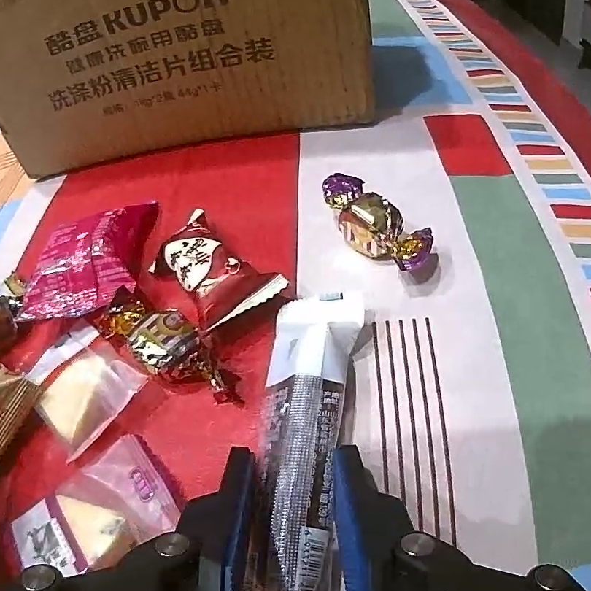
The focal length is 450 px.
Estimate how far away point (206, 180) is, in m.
0.22
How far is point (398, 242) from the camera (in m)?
0.16
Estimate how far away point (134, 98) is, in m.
0.21
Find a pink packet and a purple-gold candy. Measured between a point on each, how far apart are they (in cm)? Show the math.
Pink packet: at (89, 258), depth ≈ 16.7 cm
Purple-gold candy: at (368, 222), depth ≈ 16.1 cm
Offset across the image ≈ 11.1 cm
Depth offset = 16.7 - 16.1 = 0.6 cm
Total distance = sqrt(offset across the image^2 + depth offset^2) = sqrt(11.1^2 + 0.6^2) = 11.1 cm
